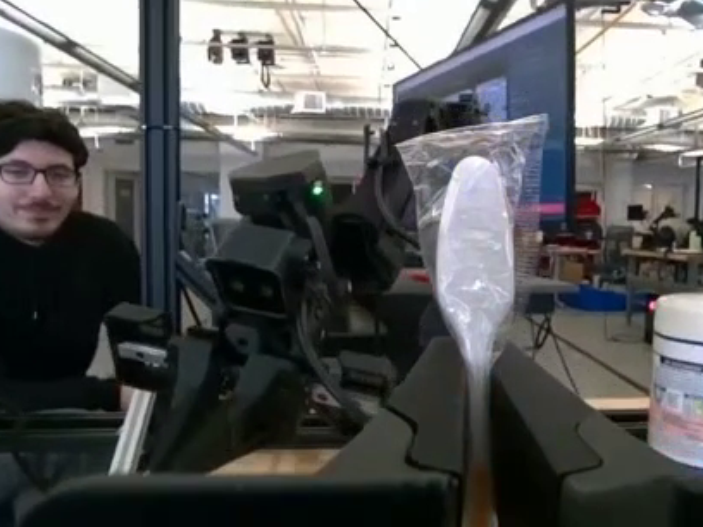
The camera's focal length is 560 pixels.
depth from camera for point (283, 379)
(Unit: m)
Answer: roughly 0.323 meters
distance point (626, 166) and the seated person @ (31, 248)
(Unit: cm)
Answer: roughly 543.3 centimeters
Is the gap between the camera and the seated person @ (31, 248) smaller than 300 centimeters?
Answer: yep
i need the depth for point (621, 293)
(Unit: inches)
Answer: roughly 208.3 inches
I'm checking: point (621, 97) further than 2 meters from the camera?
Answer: yep
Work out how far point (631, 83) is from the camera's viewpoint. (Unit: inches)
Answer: roughly 191.3 inches
